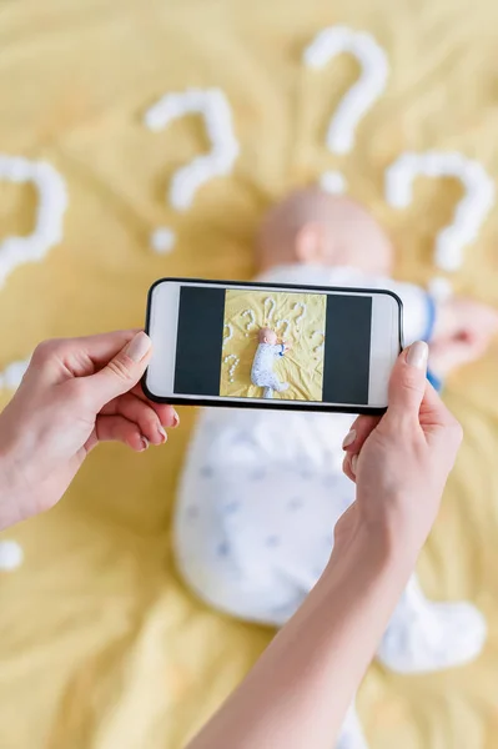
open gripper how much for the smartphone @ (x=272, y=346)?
approx. 0.067 metres
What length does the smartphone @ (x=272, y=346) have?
approx. 0.138 metres
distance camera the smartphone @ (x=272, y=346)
approx. 0.671 metres
